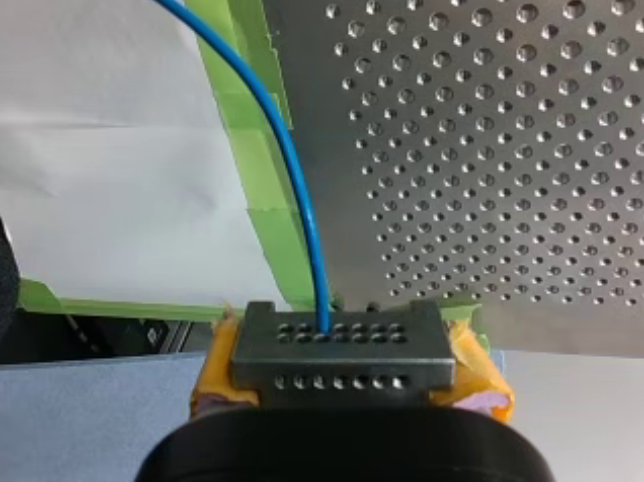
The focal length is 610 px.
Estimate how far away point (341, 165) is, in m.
0.373
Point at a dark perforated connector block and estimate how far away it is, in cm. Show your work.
Pixel: (371, 365)
Edges: (233, 354), (450, 354)
Size in the image = 450 - 233 = 217 px
Actual size ≈ 4.0 cm
Depth = focal length * actual size / size in the image = 610 * 4.0 / 217 = 11.2 cm
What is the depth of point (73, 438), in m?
0.622
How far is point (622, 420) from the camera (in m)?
0.834
